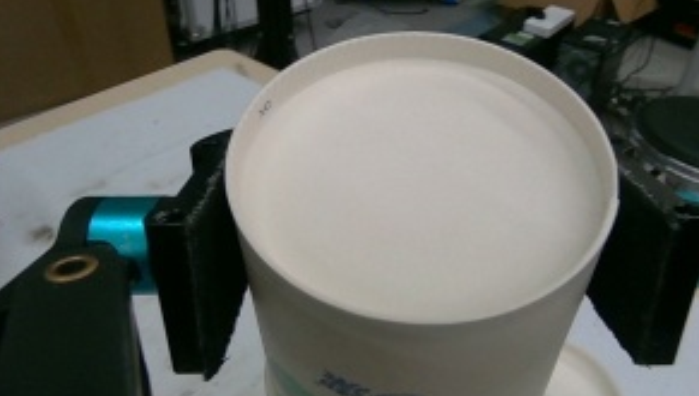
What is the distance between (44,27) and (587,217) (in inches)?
83.04

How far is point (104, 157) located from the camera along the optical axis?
1.950 feet

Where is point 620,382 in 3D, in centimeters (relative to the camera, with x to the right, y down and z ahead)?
(20.0, 13.6, 37.7)

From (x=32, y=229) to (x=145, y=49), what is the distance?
1.760 meters

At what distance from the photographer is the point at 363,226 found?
7.7cm

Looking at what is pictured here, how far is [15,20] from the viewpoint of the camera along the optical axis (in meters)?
1.727

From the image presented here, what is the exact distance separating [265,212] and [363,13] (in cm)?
285.1

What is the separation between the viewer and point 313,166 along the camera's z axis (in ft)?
0.272

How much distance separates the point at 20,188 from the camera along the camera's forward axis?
54.9cm

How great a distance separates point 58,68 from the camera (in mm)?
1894

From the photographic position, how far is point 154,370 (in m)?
0.385

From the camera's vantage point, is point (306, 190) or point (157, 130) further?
point (157, 130)

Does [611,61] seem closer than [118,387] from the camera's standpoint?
No

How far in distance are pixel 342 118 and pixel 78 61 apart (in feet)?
7.047

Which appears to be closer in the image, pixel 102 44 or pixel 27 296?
pixel 27 296

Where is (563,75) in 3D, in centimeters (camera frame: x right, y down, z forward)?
(71.7, -41.1, 171.9)

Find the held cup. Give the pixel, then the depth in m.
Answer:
[421,217], 0.078 m

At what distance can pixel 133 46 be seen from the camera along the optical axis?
203.5cm
